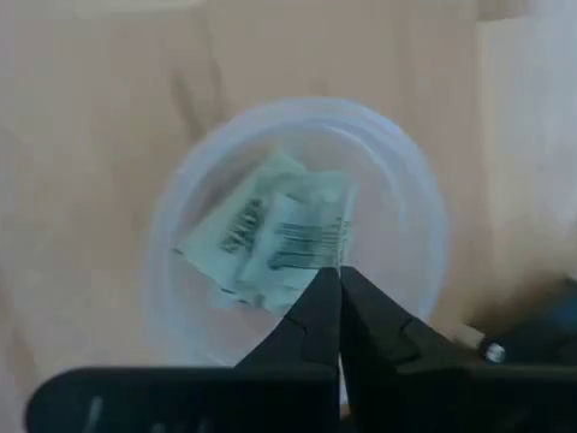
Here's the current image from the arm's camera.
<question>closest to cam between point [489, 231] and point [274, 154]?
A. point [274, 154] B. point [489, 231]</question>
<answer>A</answer>
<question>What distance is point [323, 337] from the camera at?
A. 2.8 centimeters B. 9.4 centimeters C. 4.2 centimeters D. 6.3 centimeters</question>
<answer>D</answer>
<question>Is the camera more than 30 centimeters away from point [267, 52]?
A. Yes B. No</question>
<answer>B</answer>
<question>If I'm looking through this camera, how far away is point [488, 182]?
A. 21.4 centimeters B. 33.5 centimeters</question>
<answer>A</answer>
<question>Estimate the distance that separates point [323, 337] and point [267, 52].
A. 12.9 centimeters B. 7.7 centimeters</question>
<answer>A</answer>
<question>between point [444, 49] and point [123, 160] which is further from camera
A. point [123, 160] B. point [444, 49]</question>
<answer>B</answer>
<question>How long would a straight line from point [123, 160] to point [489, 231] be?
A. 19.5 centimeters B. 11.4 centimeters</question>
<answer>A</answer>
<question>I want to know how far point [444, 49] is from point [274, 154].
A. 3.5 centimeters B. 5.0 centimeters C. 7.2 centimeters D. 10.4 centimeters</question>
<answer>D</answer>
